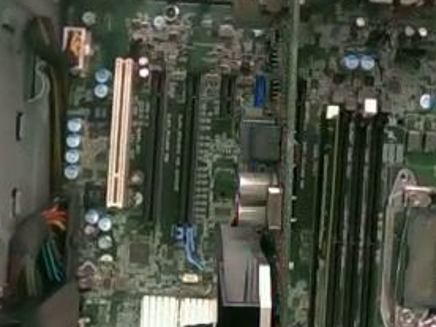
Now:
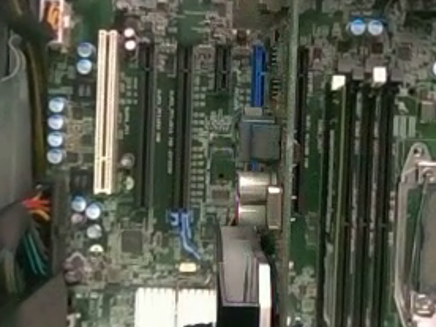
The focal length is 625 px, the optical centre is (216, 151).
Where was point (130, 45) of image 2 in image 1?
[143, 72]
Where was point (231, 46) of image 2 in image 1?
[236, 76]
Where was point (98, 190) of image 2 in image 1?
[110, 204]
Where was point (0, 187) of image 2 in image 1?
[23, 198]
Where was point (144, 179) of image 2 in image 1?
[152, 195]
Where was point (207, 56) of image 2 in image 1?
[214, 84]
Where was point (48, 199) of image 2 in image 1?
[64, 211]
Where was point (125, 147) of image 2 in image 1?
[136, 165]
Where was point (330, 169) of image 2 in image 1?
[324, 191]
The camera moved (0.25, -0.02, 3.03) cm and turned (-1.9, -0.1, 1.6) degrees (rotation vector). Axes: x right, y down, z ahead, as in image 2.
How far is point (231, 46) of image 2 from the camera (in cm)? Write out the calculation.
In image 1: (236, 76)
Lens distortion: small
With the camera's turn undone = (236, 76) rotated by (1.9, 0.1, -1.6) degrees = (235, 54)
Parallax in y = 54 - 46 = 8 px, too small to triangulate
Depth ≈ 33.7 cm
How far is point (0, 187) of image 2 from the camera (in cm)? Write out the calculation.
In image 1: (23, 198)
Lens distortion: small
With the camera's turn undone = (23, 198) rotated by (1.9, 0.1, -1.6) degrees = (26, 183)
Parallax in x = 26 - 0 = 26 px
Pixels from centre = 26 - 216 = -190 px
Depth = (focal length · move right - pixels from centre · move ahead) / parallax = (625 · 0.25 - (-190) · 3.03) / 26 = (156.25 - (-575.7)) / 26 = 731.95 / 26 = 28.2 cm
